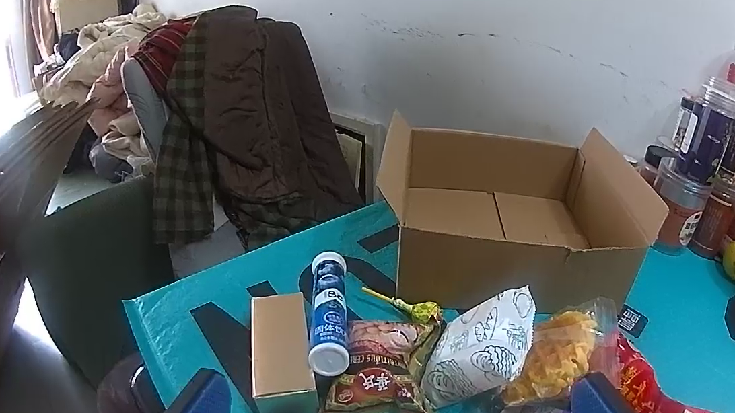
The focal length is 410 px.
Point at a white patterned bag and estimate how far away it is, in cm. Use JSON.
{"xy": [482, 348], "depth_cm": 26.2}
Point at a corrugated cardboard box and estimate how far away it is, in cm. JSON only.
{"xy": [284, 384], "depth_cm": 26.2}
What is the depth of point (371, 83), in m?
1.01
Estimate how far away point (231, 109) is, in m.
0.77
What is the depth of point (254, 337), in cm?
29.4
